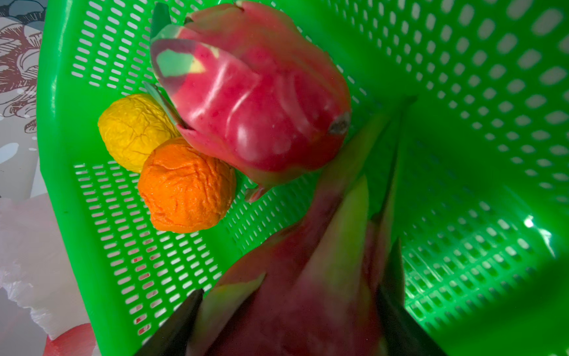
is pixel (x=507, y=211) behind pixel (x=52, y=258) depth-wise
No
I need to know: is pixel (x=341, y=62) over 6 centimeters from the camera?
Yes
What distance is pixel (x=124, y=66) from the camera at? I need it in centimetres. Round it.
21 centimeters
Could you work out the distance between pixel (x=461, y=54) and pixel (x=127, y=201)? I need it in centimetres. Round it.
25 centimeters
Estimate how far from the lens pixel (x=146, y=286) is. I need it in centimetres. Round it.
17 centimeters
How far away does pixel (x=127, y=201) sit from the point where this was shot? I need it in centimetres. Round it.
21 centimeters
